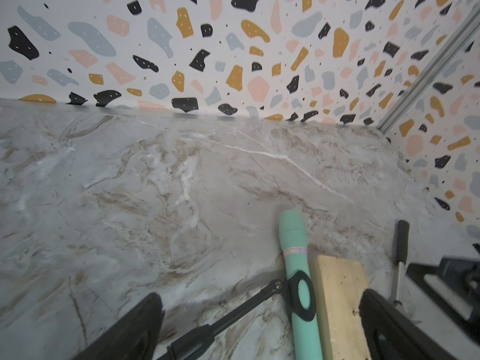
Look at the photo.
1. Which way is the wooden block from the fingertips, left or right, and how far? Measure in mm. A rough figure will do. Answer in a sentence.
Compared with the fingertips, the wooden block sits off to the side by 116 millimeters to the right.
2. how much further does the gripper need to advance to be level with the wooden block
Measure in mm. A rough figure will do. Answer in a sentence.
In the gripper's forward direction, the gap from the tips to the wooden block measures 148 millimeters.
